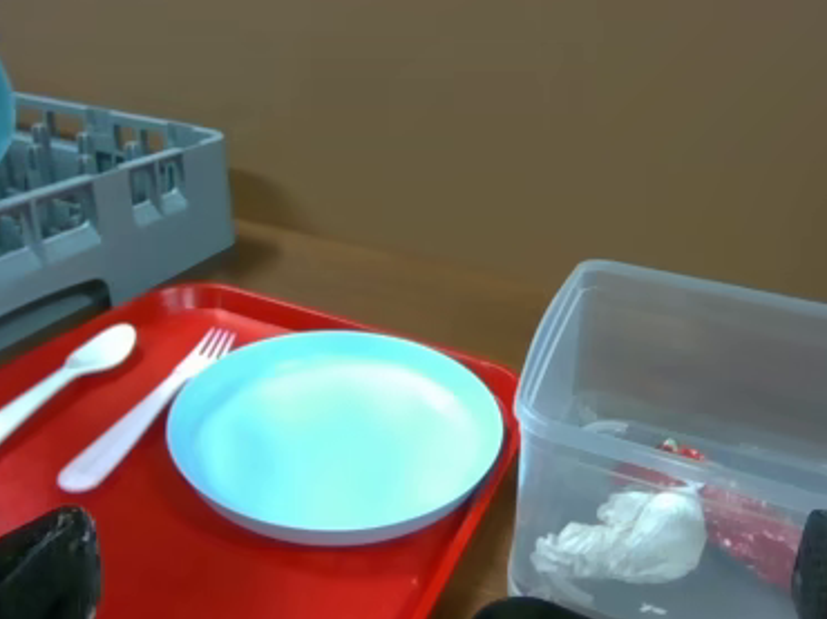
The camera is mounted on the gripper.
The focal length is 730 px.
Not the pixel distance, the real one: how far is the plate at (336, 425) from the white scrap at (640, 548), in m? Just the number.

0.201

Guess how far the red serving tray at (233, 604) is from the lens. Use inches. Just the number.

12.1

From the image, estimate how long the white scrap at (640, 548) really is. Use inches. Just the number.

2.7

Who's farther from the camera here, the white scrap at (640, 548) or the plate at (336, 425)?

plate

